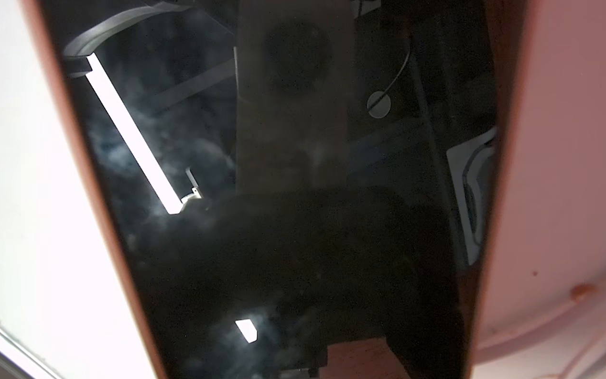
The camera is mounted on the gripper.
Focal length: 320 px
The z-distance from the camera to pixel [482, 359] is 10 cm.
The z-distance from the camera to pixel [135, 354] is 10 cm.
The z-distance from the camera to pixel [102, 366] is 10 cm.
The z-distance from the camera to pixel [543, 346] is 9 cm.
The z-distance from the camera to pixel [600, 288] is 9 cm.
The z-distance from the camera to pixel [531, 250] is 8 cm.
